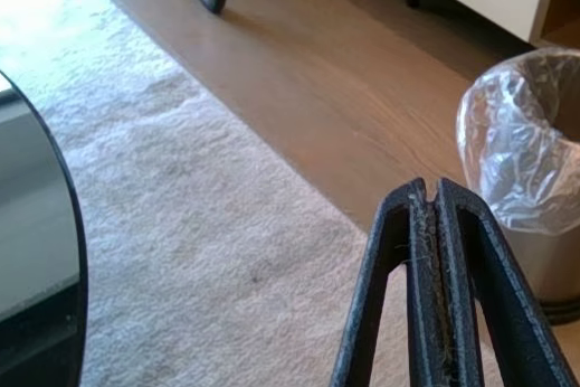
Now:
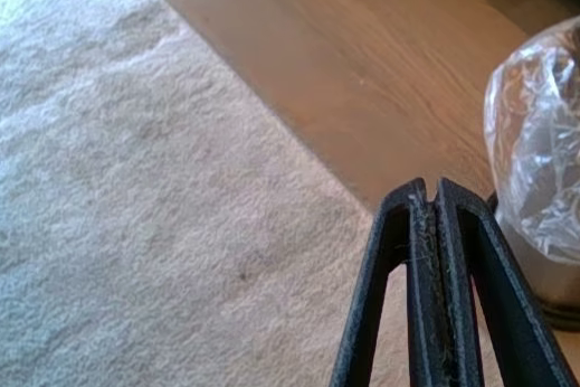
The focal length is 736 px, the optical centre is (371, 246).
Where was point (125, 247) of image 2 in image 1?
[153, 257]
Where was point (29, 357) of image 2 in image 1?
hidden
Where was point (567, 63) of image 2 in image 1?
[518, 80]
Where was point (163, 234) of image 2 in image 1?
[186, 247]
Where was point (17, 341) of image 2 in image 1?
hidden
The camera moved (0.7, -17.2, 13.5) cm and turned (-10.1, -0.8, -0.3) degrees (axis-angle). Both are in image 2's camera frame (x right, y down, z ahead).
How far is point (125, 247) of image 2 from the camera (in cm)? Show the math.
In image 1: (153, 257)
Lens distortion: small
Corrected for the turn = (153, 257) rotated by (10.1, 0.8, 0.3) degrees = (162, 125)
Shift in y = 125 − 247 = -122 px
Pixels from centre = 125 − 246 = -121 px
Depth = (focal length × move down − pixels from centre × move ahead) ÷ shift = (736 × (-17.2) − (-121) × 13.5) ÷ (-122) = (-12659.2 − (-1633.5)) ÷ (-122) = -11025.7 ÷ (-122) = 90.4 cm
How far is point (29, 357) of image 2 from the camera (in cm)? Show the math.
In image 1: hidden, so can't triangulate
Depth by eye ≈ 81.9 cm
